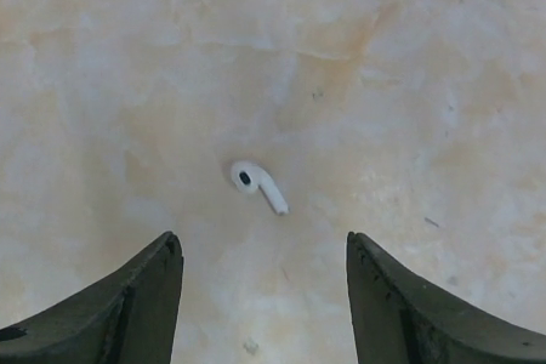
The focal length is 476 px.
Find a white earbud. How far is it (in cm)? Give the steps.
Pixel: (258, 184)
Endpoints: (231, 167), (283, 199)
Size in pixels = √((283 − 231)² + (199 − 167)²) = 61 px
Real size ≈ 2.8 cm
Distance = focal length × real size / size in pixels = 476 × 2.8 / 61 = 21.8 cm
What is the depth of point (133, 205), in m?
0.22
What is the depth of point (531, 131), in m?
0.23
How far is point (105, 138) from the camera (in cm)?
21.4
